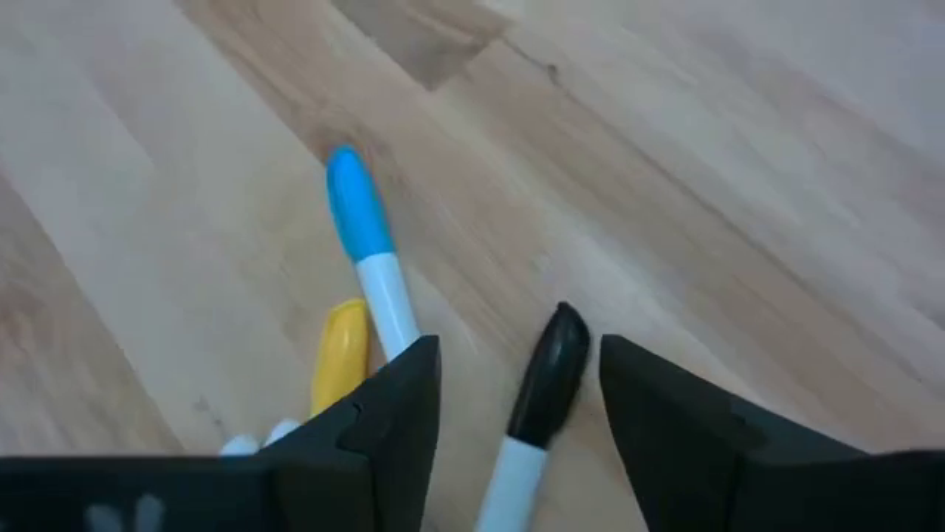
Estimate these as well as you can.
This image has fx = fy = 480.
A lid slides in horizontally and hides the blue cap at x=359, y=216 only after hiding the black cap at x=558, y=356. From which side of the image does it enter: right or left?
Right.

After a horizontal mirror of the image, is the blue cap at x=359, y=216 found to the right or left of the black cap at x=558, y=356?
Right.

